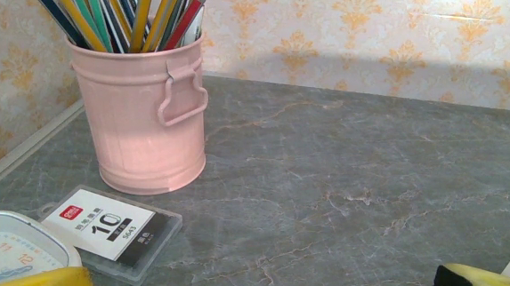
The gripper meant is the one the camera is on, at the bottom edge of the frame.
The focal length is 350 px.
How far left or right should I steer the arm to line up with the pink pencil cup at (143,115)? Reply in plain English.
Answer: Measured sideways from the fingers, the position of the pink pencil cup at (143,115) is 79 mm left.
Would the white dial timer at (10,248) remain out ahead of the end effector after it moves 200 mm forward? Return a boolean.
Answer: false
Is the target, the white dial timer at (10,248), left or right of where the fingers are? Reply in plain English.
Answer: Relative to the end effector, the white dial timer at (10,248) falls on the left.
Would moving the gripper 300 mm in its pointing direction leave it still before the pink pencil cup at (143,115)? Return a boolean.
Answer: false
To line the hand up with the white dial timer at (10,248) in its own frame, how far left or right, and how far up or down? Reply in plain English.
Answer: To center the white dial timer at (10,248) on the tool axis, the gripper moves 136 mm left and 56 mm down.
